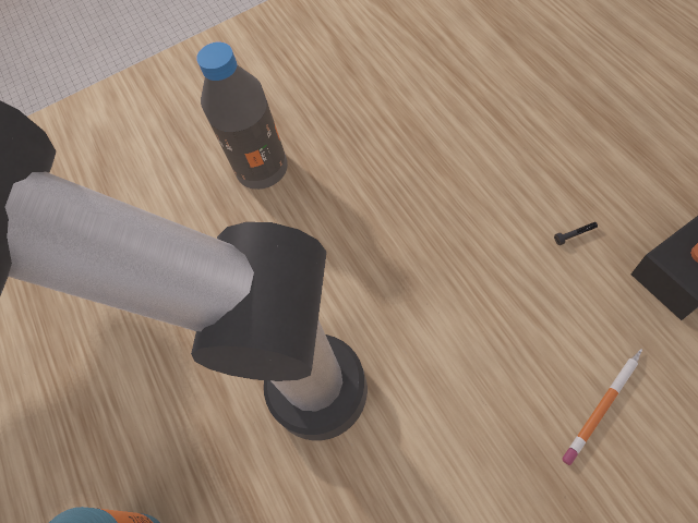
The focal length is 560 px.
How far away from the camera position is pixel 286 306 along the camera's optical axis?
278mm

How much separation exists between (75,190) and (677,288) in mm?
437

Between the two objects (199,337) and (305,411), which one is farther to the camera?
(305,411)

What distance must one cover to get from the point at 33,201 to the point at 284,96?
0.44 m

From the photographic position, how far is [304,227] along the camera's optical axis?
0.56 metres

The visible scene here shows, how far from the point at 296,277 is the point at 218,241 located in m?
0.04

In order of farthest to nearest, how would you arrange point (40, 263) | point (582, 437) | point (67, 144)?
point (67, 144)
point (582, 437)
point (40, 263)

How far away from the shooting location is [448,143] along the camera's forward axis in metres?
0.58

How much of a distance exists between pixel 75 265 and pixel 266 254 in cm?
8.8

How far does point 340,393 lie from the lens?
1.450 ft

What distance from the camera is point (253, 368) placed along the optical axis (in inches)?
11.74

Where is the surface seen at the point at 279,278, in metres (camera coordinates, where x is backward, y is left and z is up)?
(-0.282, 0.035, -0.008)

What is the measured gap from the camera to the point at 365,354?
490mm

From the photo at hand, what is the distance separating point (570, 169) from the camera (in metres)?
0.55

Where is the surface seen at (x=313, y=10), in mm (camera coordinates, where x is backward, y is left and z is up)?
(-696, 44, 311)

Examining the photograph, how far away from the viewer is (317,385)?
386mm

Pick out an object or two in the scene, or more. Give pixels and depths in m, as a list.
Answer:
- pen [601,410]: 0.441 m
- bolt [573,233]: 0.511 m
- bottle [240,118]: 0.489 m

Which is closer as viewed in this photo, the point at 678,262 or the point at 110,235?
the point at 110,235
